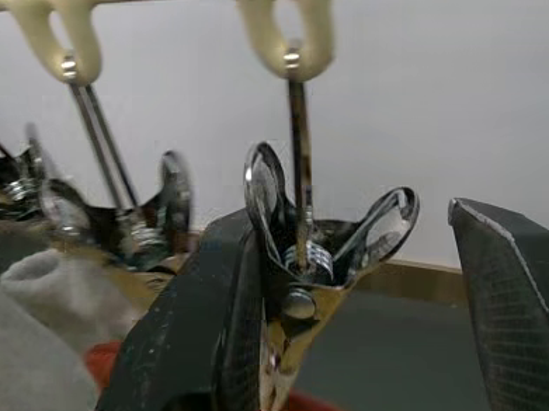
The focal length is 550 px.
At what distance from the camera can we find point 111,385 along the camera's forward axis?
6.6 cm

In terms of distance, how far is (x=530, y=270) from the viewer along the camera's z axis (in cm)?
7.1

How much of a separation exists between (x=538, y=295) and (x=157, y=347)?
47 mm

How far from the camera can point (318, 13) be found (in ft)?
0.34

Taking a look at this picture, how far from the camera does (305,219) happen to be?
108 millimetres

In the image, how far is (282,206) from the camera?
10.7 cm

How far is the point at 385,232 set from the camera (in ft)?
0.35

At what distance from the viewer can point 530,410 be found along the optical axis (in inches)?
2.74

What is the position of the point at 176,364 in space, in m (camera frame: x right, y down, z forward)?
(-0.011, 0.018, 0.065)

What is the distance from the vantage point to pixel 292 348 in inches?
4.83

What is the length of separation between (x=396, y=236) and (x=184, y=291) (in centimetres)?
4.7

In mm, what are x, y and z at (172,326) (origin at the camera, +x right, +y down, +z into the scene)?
(-12, 15, 69)

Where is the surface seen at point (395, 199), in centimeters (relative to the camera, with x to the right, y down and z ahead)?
(2.4, -0.1, 11.0)

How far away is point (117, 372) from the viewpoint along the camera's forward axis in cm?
6.7
